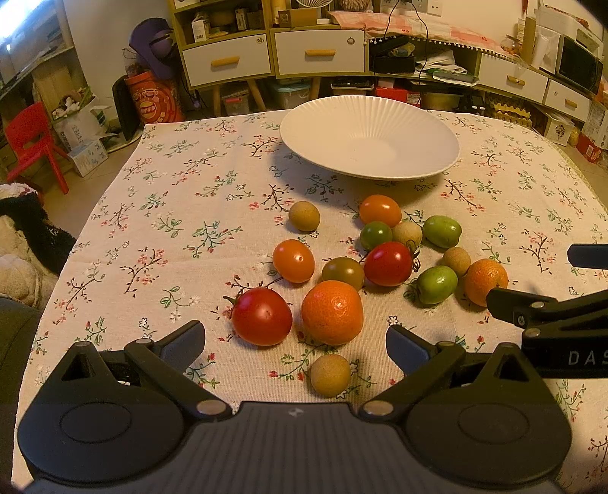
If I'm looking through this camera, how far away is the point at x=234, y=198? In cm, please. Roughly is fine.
29 cm
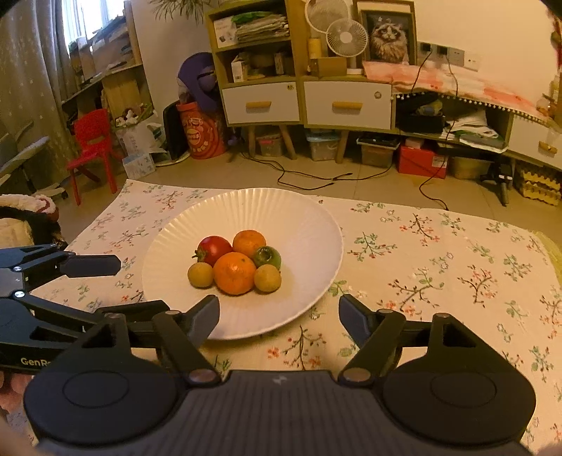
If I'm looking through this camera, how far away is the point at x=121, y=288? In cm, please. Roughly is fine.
29 cm
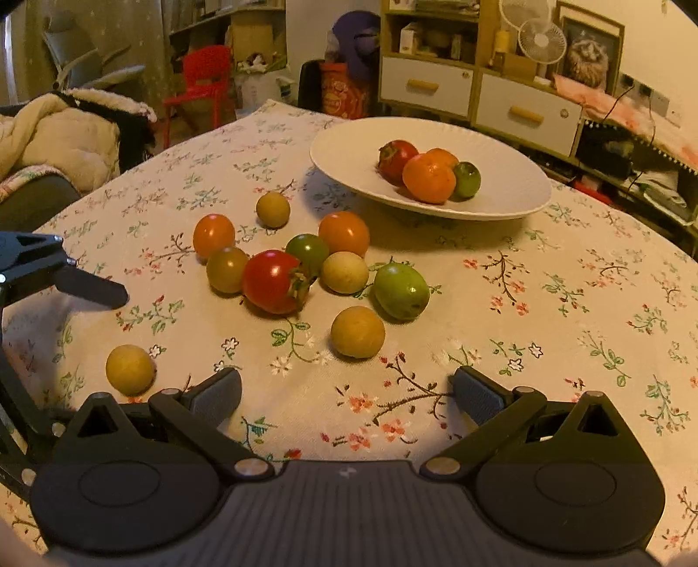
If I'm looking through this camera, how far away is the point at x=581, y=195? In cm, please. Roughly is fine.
30 cm
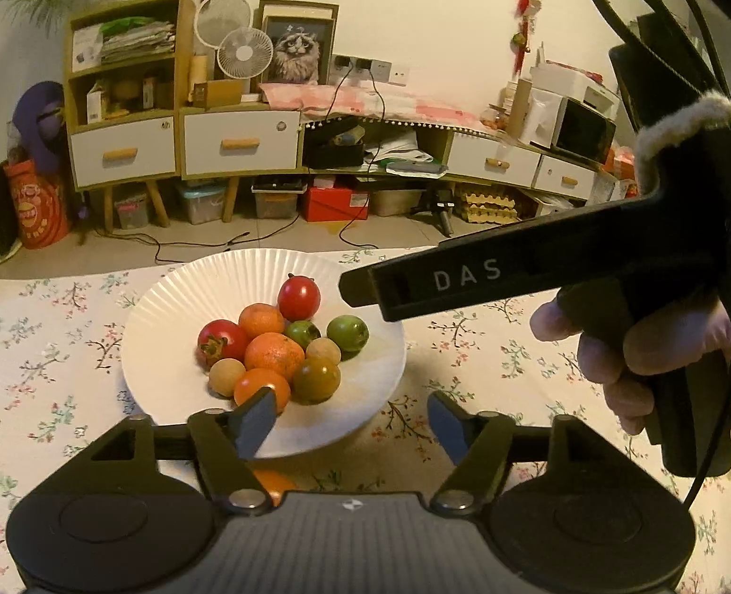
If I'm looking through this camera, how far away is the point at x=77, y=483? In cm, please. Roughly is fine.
5 cm
